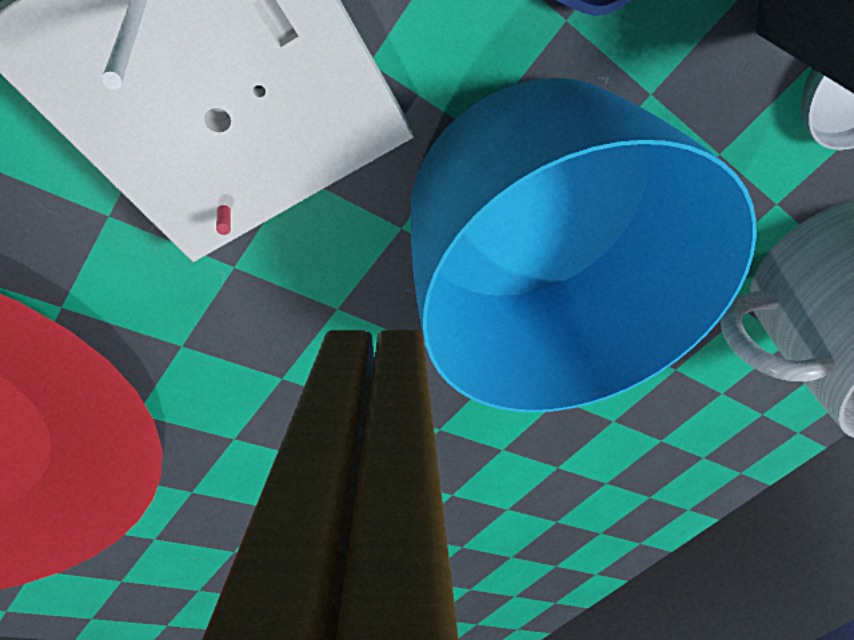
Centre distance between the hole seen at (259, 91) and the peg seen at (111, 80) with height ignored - 4 cm
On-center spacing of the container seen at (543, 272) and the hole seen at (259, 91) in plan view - 13 cm
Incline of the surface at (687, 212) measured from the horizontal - 82°
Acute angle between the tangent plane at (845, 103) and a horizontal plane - 0°
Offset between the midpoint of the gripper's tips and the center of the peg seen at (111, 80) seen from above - 5 cm
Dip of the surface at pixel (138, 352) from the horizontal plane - 0°
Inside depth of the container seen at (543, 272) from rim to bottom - 7 cm
